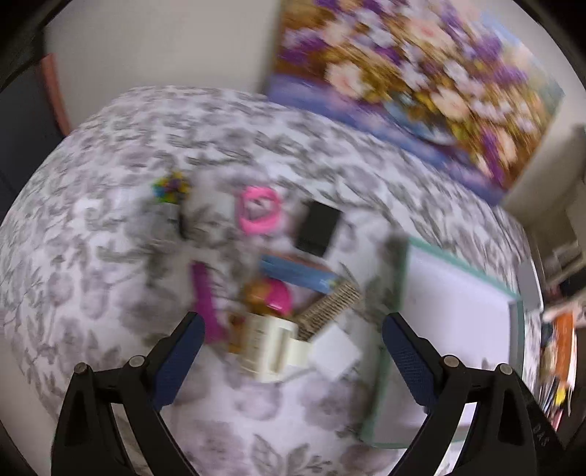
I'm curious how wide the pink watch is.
~5.0 centimetres

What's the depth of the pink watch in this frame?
~24.2 centimetres

